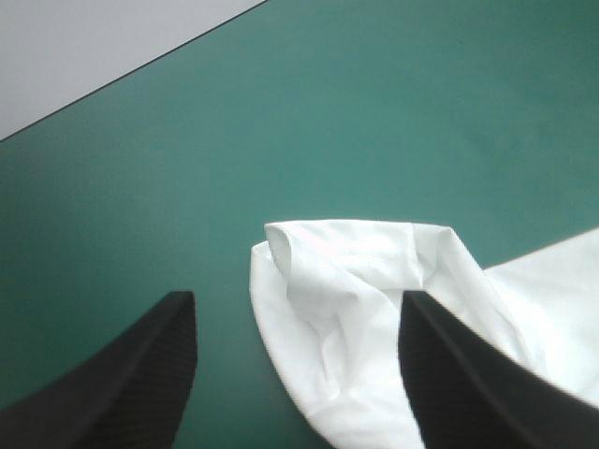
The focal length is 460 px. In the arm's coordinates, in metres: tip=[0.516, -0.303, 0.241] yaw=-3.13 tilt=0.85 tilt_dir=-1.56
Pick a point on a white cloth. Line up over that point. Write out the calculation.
White cloth: at (329, 280)
Spot straight below the gripper: (303, 388)
Error right in the picture ~ 0.018 m
Error up in the picture ~ 0.059 m
Picture right, in the arm's axes = (cos(yaw), sin(yaw)) = (cos(-3.13), sin(-3.13)) = (-1.000, -0.012)
Picture up, in the arm's axes = (-sin(yaw), cos(yaw)) = (0.012, -1.000)
Move = error right * picture right + error up * picture up = 0.018 * (-1.000, -0.012) + 0.059 * (0.012, -1.000) = (-0.017, -0.059) m
Target = tip + move = (0.516, -0.303) + (-0.017, -0.059) = (0.499, -0.362) m
Distance to move = sqrt((-0.017)**2 + (-0.059)**2) = 0.061 m
Lined up already (within 0.02 m)? 0.061 >= 0.02, so no
